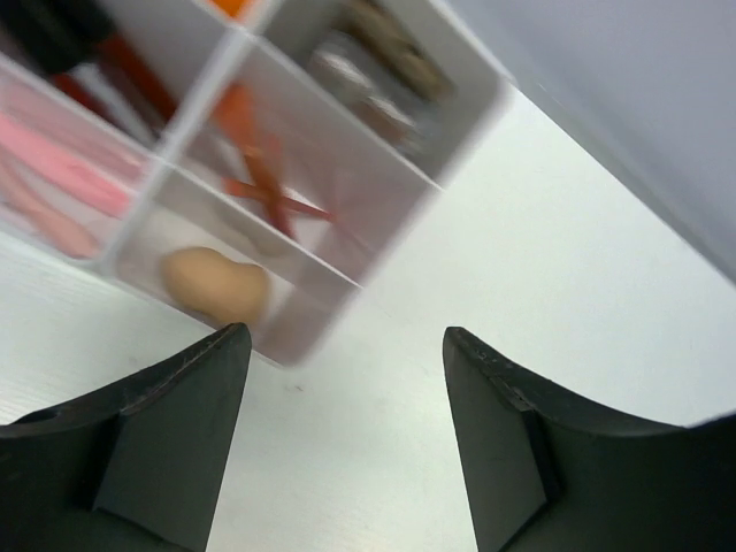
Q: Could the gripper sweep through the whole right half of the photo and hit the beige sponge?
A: no
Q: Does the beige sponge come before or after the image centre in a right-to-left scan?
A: after
